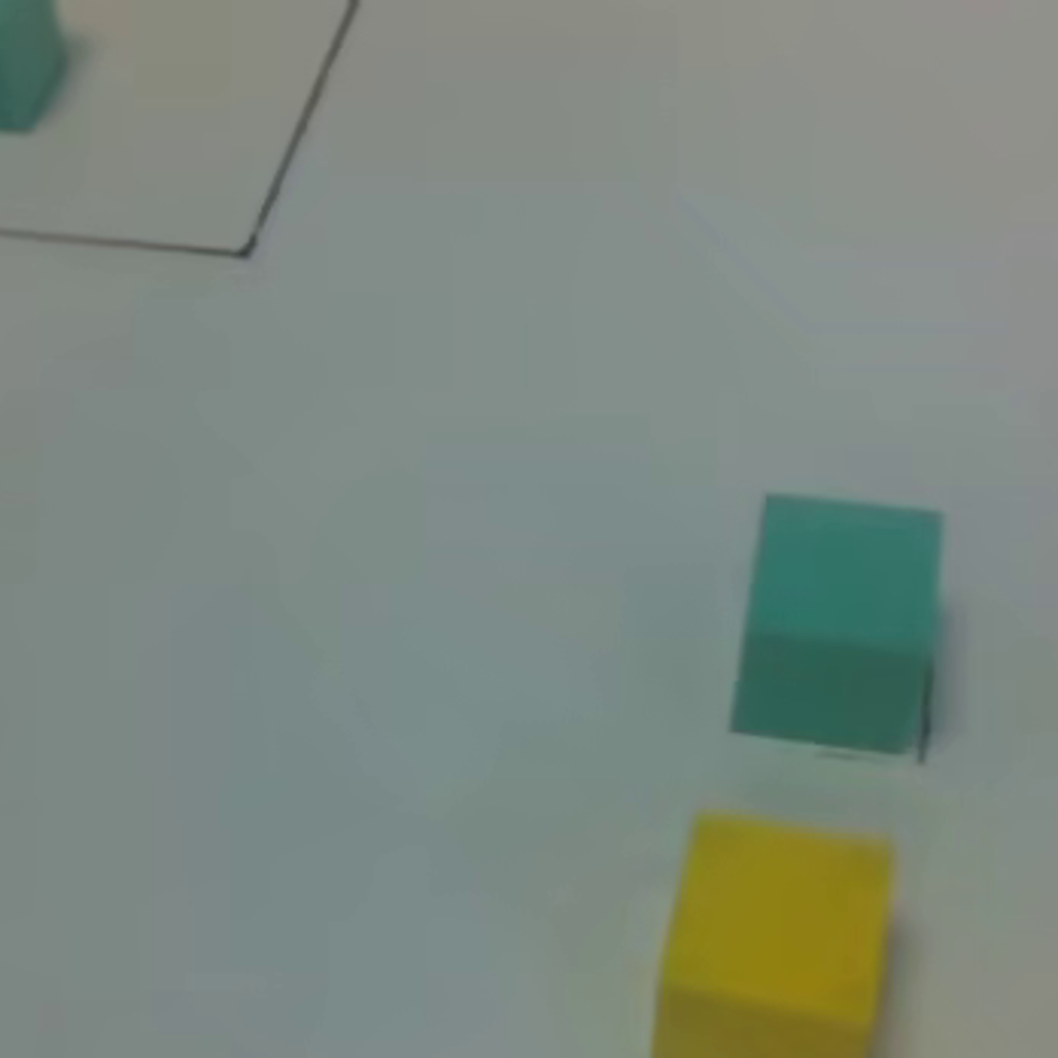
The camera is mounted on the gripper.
Operator: If objects were handed over in order from the top of the image to the bottom, which of the yellow cube @ [773, 959] or the teal-green cube @ [840, 636] would be handed over last?
Robot: The yellow cube.
Operator: Looking from the bottom of the picture upward, is the teal-green cube @ [840, 636] seen earlier than the yellow cube @ [773, 959]?
Robot: No.
